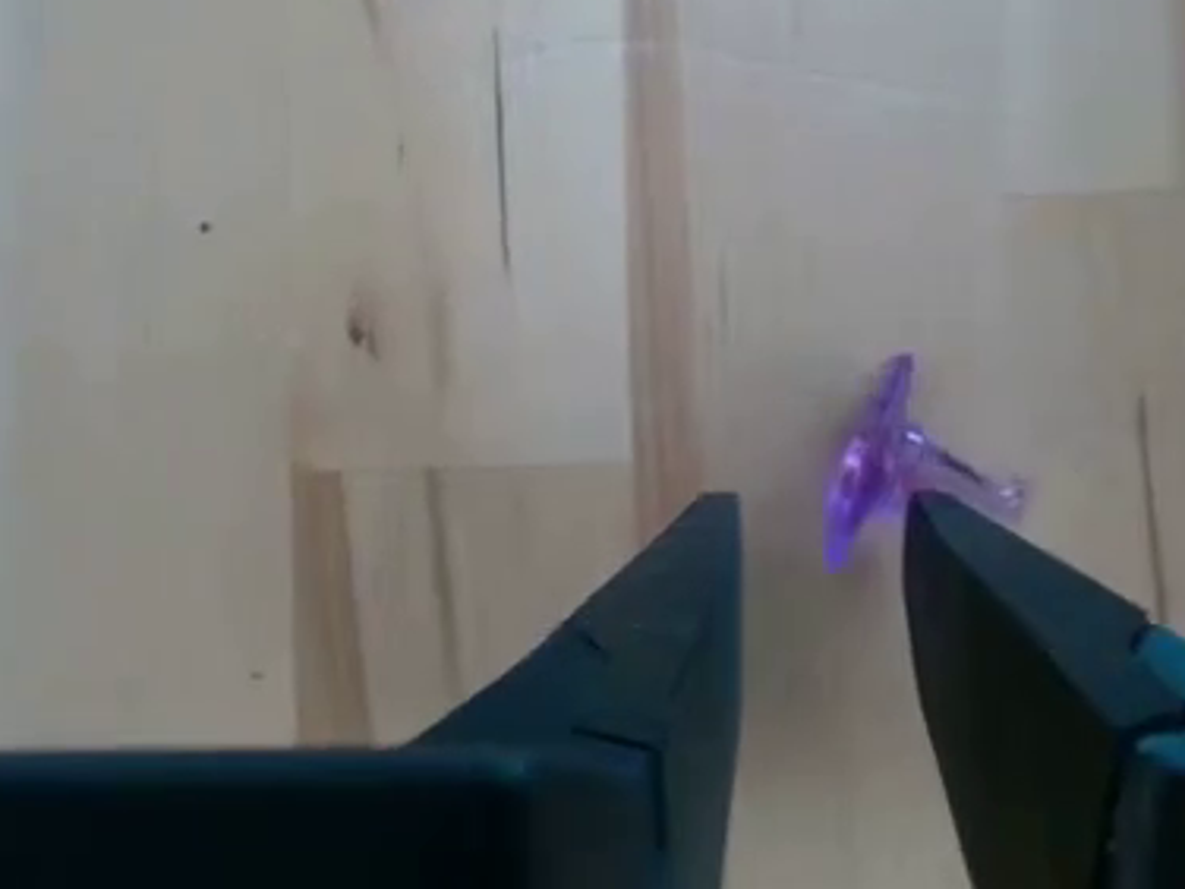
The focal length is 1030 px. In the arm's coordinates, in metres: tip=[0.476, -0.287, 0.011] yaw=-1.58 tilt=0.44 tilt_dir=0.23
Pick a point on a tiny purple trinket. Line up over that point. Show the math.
Tiny purple trinket: at (893, 464)
Spot straight below the gripper: (842, 525)
Offset right in the image ≈ 0.006 m
Offset up in the image ≈ 0.007 m
Image right, in the arm's axes = (cos(yaw), sin(yaw)) = (cos(-1.58), sin(-1.58)) = (-0.009, -1.000)
Image up, in the arm's axes = (-sin(yaw), cos(yaw)) = (1.000, -0.009)
Move = offset right * image right + offset up * image up = 0.006 * (-0.009, -1.000) + 0.007 * (1.000, -0.009) = (0.007, -0.006) m
New position = tip + move = (0.476, -0.287) + (0.007, -0.006) = (0.483, -0.293) m
Length of the move = sqrt(0.007^2 + (-0.006)^2) = 0.009 m
Already lined up (within 0.02 m)? 0.009 < 0.02, so yes
